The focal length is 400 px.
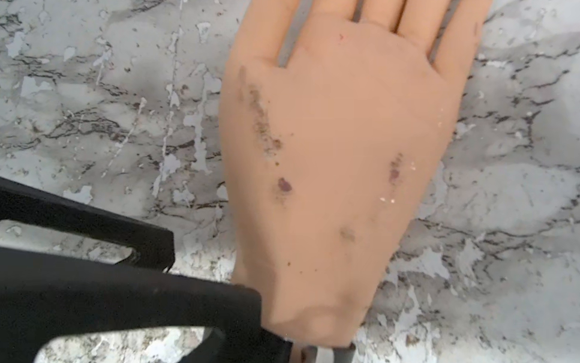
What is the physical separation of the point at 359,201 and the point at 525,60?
0.10 m

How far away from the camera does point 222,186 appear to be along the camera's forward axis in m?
0.18

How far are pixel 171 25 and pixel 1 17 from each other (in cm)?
9.6

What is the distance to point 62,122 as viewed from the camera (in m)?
0.20

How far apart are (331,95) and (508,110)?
0.274 ft

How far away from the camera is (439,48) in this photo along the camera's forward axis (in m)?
0.15

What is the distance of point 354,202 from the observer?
0.13m

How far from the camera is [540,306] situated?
15.8cm

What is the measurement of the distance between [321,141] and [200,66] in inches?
3.53

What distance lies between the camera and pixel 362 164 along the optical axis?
0.427 feet

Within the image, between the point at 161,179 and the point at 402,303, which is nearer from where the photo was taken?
the point at 402,303

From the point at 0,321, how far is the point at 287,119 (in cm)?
8.6

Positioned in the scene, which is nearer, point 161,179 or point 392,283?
point 392,283

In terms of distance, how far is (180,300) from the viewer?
3.99 inches

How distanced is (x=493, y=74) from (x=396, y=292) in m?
0.10

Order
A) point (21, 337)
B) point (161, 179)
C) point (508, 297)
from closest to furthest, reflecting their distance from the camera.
point (21, 337) < point (508, 297) < point (161, 179)

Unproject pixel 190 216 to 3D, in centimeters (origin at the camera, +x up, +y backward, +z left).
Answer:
(-1.5, -18.4, 4.5)

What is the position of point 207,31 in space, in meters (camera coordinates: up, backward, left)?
(0.067, -0.192, 0.039)

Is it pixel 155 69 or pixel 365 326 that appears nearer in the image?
pixel 365 326

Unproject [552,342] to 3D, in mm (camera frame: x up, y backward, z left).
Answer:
(-58, -156, -101)

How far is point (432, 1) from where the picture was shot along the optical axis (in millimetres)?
154

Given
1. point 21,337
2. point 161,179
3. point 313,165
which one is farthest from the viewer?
point 161,179

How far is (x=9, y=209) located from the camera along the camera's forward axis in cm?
12.7
